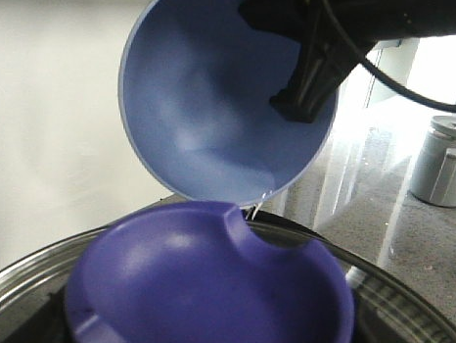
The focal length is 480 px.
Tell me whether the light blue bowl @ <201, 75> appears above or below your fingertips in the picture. Above
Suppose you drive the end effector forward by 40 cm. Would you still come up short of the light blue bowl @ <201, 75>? No
